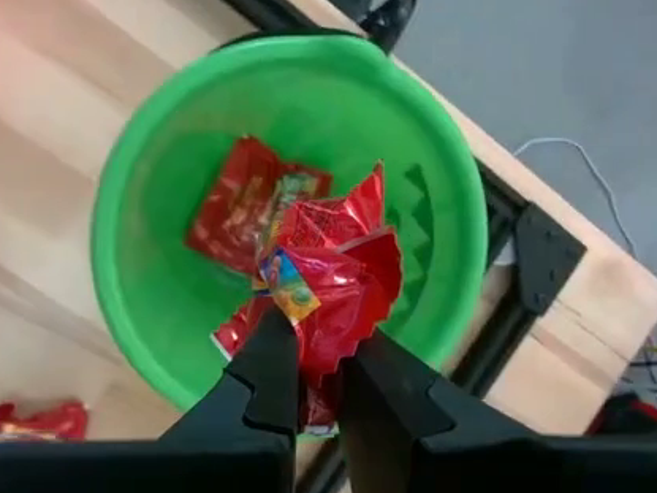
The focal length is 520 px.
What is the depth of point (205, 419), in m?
0.063
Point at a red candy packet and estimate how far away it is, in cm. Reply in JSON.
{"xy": [331, 275], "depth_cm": 9.5}
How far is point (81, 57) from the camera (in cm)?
31.2
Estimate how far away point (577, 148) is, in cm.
133.3
